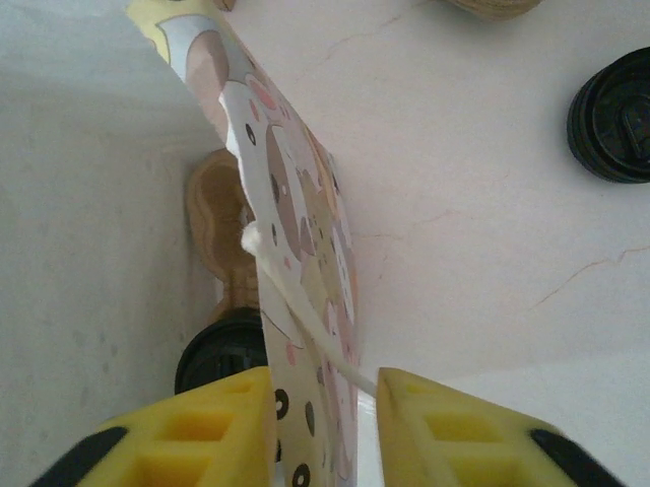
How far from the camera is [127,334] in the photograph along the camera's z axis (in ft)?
0.796

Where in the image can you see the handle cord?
(295, 305)

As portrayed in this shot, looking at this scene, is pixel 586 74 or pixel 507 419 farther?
pixel 586 74

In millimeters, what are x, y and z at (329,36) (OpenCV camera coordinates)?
(5, -175, 334)

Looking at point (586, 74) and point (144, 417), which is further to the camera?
point (586, 74)

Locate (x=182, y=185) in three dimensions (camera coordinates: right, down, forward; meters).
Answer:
(-0.107, -0.045, 0.304)

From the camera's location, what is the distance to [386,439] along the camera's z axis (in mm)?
81

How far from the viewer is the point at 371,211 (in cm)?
33.5

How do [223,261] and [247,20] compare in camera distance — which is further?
[247,20]

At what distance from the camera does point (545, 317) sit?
12.64 inches

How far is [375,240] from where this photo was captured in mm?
335

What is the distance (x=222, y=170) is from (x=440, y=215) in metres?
0.178

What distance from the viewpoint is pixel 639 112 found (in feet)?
0.933

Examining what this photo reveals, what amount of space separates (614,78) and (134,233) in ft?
1.117

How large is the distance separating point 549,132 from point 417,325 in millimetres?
188

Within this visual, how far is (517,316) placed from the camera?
32.4 cm

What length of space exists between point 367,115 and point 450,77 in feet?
0.240

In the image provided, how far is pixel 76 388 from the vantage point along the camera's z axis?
0.671 feet
